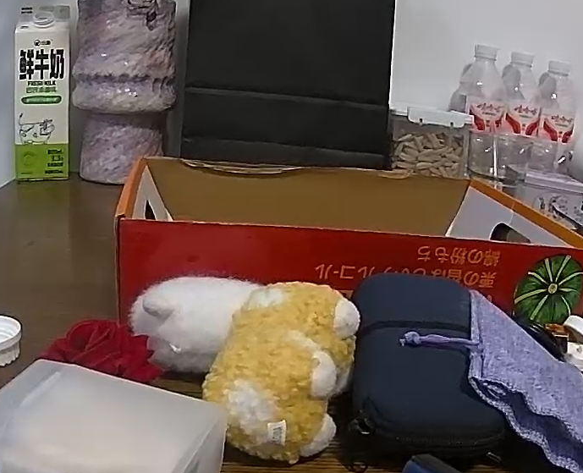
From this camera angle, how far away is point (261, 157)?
79.1 centimetres

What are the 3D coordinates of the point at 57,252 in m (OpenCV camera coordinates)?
(-0.199, 0.012, 0.514)

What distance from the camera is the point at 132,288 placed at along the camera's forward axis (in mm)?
366

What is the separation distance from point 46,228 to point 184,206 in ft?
0.445

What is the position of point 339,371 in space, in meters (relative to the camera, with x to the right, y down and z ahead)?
(0.023, 0.063, 0.294)

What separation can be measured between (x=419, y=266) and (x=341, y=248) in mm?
54

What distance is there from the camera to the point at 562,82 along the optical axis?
0.881 meters

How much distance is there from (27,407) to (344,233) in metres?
0.219

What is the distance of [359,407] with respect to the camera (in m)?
0.272

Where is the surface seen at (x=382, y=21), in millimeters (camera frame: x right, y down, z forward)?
(118, -269, 756)

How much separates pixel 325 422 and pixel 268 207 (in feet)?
1.167

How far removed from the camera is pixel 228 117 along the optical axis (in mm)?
778

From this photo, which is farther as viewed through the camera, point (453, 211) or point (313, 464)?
point (453, 211)

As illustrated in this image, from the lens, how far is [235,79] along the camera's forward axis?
2.522ft

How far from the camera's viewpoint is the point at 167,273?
36.8cm

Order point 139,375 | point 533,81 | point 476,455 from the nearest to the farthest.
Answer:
point 476,455, point 139,375, point 533,81

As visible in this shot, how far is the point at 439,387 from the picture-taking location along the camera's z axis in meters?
0.273

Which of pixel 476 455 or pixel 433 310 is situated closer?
pixel 476 455

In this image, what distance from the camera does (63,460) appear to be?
0.197 meters

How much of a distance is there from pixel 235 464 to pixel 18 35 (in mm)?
673

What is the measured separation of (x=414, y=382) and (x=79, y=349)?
15.7 cm

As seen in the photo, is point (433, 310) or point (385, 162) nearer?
point (433, 310)

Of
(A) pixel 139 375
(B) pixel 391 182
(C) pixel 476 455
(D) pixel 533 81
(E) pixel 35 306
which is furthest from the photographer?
(D) pixel 533 81
